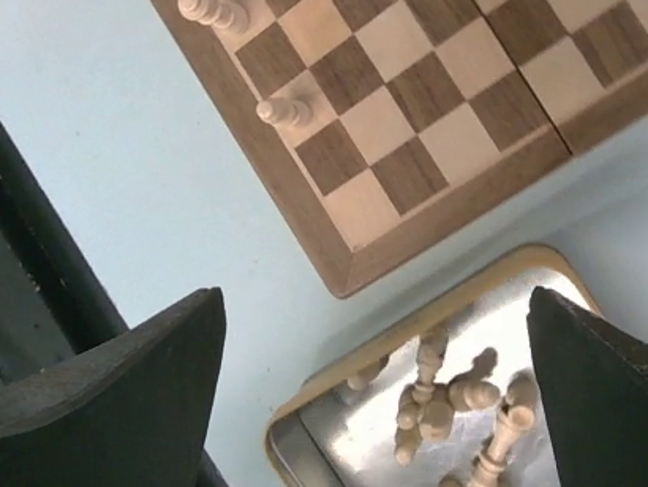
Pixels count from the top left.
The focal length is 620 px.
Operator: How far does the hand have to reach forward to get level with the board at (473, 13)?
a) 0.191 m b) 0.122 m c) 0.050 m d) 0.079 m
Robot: a
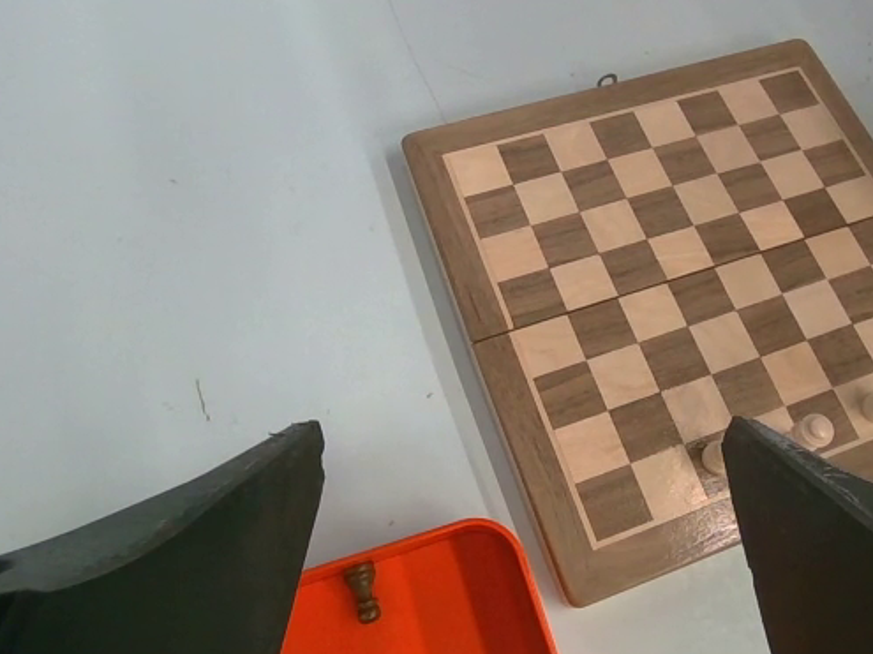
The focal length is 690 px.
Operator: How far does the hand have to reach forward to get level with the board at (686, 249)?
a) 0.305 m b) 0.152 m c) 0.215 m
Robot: c
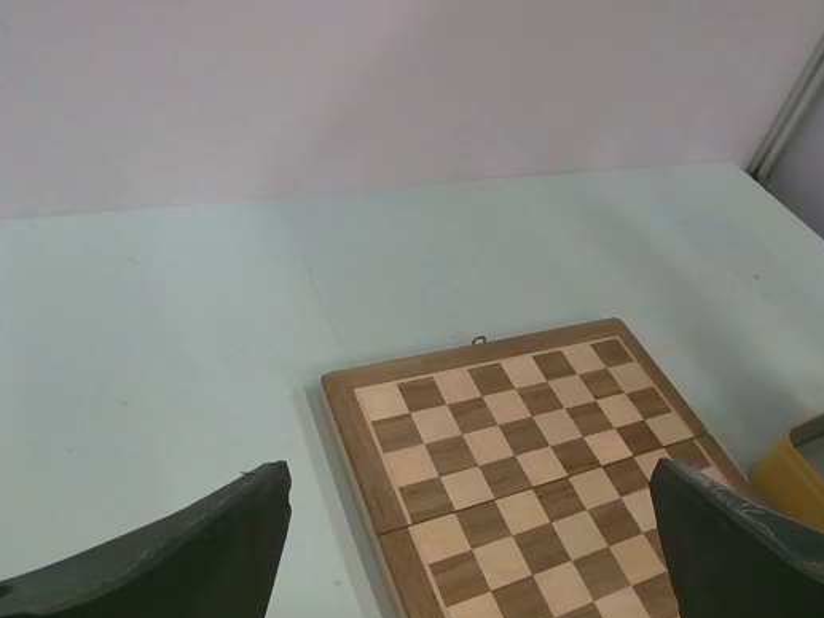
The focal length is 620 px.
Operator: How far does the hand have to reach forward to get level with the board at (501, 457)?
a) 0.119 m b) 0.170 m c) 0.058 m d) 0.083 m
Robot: b
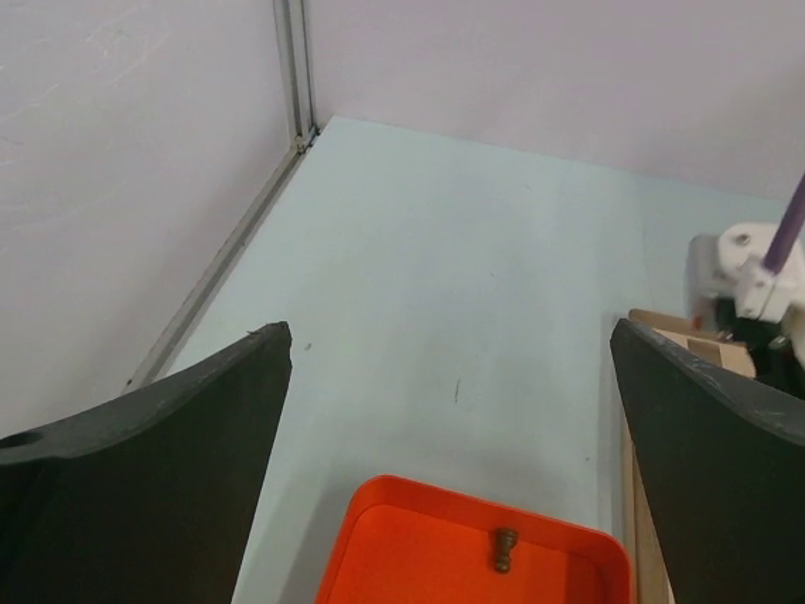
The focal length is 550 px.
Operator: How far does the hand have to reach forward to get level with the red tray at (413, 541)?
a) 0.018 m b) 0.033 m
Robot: a
